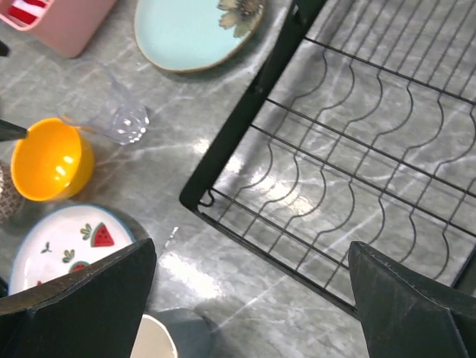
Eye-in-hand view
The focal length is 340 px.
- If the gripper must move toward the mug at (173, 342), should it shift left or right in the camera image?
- Left.
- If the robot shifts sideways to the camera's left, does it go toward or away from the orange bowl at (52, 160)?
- Toward.
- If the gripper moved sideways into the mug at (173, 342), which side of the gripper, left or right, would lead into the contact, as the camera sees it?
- Left.
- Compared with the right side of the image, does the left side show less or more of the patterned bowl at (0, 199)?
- More.
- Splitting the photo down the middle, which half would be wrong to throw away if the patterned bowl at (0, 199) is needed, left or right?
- Left.
